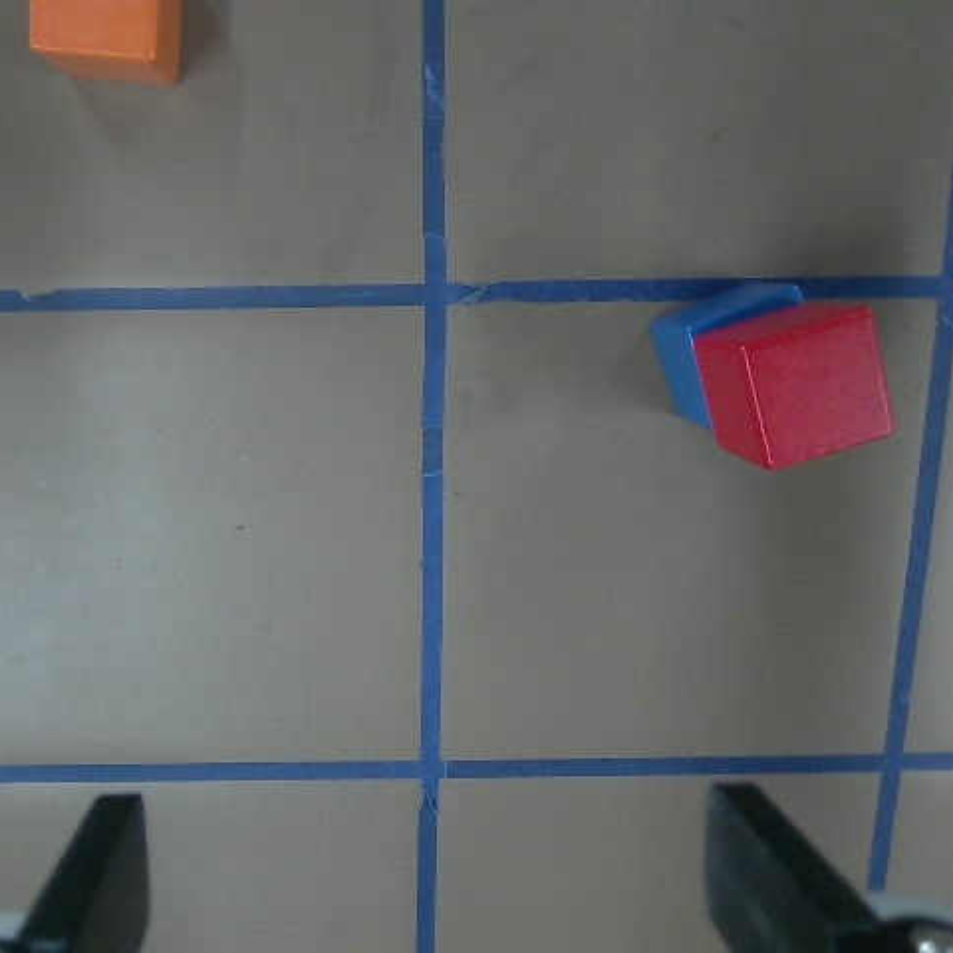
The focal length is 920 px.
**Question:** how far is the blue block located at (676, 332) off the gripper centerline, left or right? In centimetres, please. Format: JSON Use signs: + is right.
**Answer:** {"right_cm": 12.6}

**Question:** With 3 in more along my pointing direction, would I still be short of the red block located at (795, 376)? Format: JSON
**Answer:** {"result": true}

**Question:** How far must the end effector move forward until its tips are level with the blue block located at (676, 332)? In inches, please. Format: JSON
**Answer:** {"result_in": 9.6}

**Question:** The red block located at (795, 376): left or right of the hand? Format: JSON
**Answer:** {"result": "right"}

